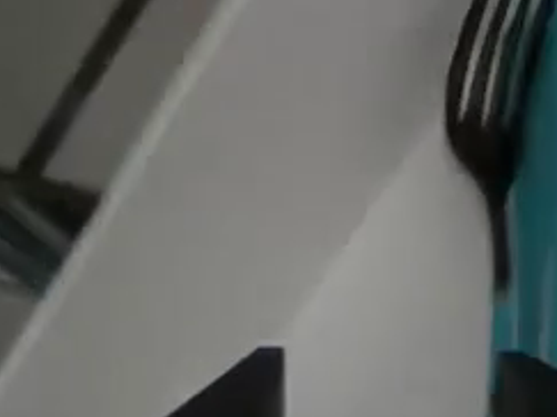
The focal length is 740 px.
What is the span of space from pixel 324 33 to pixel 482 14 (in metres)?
0.042

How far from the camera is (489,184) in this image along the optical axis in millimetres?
171

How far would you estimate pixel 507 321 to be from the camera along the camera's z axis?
6.40 inches

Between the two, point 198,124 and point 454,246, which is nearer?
point 198,124

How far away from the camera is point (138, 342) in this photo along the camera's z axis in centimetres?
16.8

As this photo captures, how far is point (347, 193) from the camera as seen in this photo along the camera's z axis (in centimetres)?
18.7

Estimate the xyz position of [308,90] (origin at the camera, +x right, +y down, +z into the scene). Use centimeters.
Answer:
(0.7, -2.5, 16.4)

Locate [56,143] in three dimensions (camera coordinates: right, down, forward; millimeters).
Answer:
(-417, -121, 1451)

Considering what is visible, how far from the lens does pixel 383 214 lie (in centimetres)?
19.1

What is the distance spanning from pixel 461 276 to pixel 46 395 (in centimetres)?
9.7

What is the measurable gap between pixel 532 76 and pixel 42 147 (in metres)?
1.406

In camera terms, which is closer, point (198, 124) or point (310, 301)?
point (198, 124)

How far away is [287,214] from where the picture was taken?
0.179 m

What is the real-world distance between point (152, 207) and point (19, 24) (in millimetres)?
1529

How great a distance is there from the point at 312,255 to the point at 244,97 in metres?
0.052

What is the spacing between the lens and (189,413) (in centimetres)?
8.1

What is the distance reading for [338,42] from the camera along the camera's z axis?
16.2 cm

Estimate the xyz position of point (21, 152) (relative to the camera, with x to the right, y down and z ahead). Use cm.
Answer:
(-49.3, -10.6, 148.8)

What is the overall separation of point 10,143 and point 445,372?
1.459 meters

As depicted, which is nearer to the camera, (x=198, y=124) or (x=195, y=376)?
(x=198, y=124)

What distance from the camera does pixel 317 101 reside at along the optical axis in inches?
6.58
